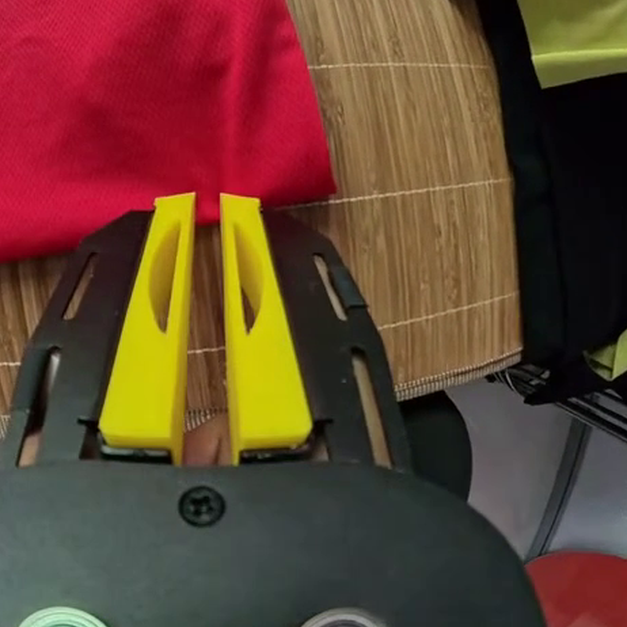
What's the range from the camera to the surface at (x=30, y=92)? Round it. roughly 13 centimeters
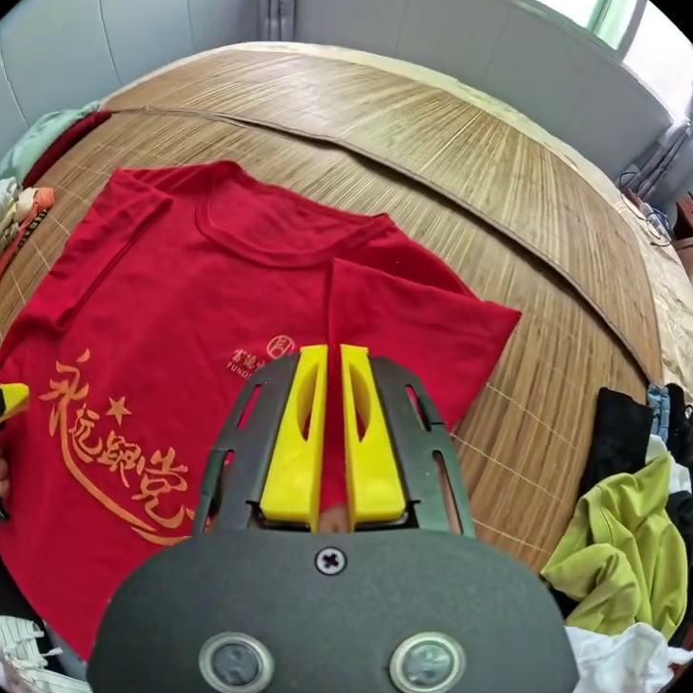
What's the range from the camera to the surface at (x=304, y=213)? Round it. roughly 28 centimeters
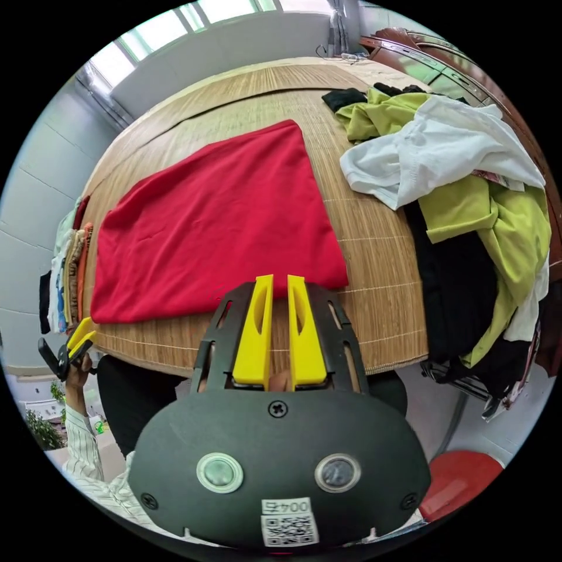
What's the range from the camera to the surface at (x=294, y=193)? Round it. roughly 24 centimeters
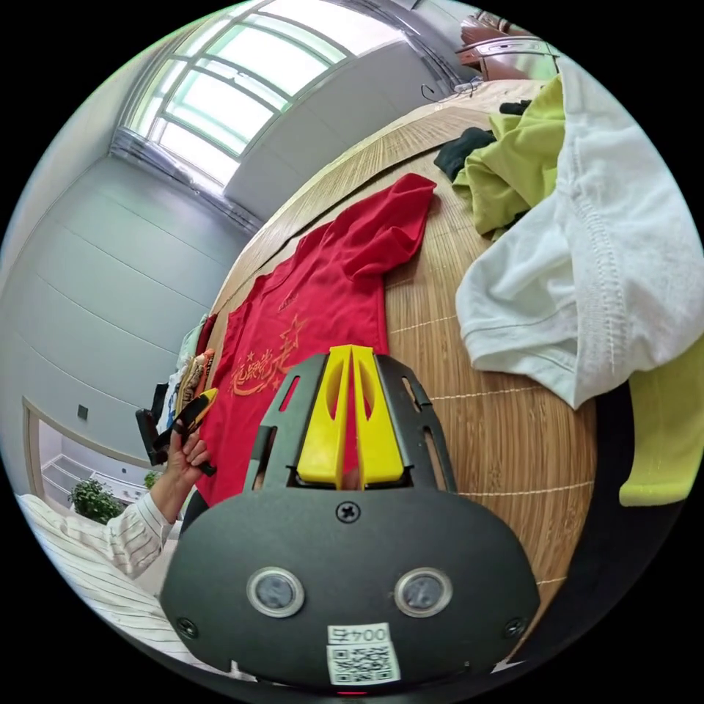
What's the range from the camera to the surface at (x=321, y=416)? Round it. roughly 8 centimeters
